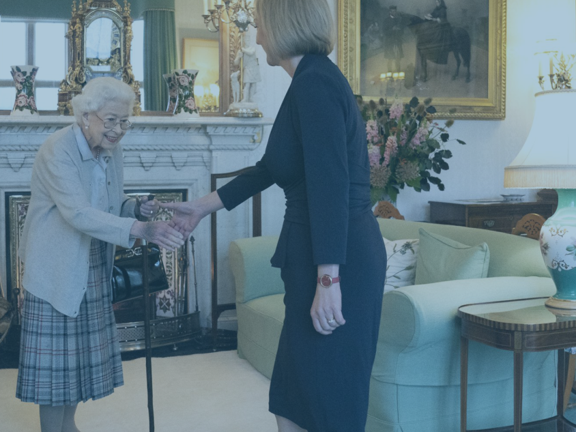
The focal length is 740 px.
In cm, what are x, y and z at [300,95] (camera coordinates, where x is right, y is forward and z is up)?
(3, 173, 28)

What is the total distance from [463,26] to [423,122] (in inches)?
45.8

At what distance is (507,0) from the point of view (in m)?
5.77

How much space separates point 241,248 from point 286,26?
2.46m

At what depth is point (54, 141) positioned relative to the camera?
8.26 ft

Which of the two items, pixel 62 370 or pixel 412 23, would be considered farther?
pixel 412 23

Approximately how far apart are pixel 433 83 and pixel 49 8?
2748 millimetres

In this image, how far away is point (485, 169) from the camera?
578cm

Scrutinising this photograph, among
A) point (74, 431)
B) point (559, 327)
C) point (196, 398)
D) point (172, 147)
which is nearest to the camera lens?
point (559, 327)

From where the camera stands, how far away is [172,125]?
4899 millimetres

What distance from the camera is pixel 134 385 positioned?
377 centimetres

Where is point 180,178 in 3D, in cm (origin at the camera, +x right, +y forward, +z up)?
(-73, 503, 25)

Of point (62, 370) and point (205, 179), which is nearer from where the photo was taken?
point (62, 370)

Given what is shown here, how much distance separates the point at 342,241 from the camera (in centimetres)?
170

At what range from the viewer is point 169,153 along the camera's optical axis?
496 centimetres

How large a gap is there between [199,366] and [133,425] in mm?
1042

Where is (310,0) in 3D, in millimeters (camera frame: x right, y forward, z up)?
(53, 1816, 522)

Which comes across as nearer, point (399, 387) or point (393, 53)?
point (399, 387)

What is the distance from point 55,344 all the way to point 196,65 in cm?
292

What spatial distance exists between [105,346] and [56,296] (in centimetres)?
31

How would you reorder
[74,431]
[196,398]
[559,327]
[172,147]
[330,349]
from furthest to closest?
[172,147], [196,398], [74,431], [559,327], [330,349]

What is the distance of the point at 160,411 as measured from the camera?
11.1 ft

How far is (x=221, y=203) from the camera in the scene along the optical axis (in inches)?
86.5
